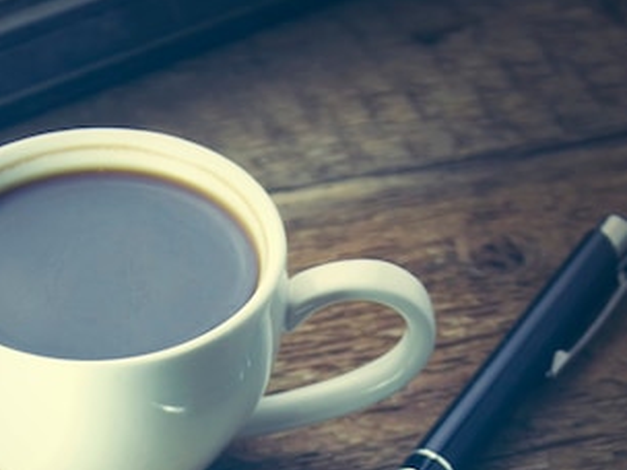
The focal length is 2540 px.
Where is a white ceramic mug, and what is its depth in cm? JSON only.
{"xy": [149, 392], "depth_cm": 40.2}
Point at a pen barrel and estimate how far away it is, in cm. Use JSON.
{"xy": [529, 349], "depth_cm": 45.1}
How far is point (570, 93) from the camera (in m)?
0.511
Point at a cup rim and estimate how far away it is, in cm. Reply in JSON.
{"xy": [106, 157], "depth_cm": 43.5}
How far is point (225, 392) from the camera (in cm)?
41.2
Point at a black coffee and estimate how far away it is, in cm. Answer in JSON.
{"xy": [95, 266], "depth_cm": 42.3}
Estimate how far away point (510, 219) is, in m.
0.485
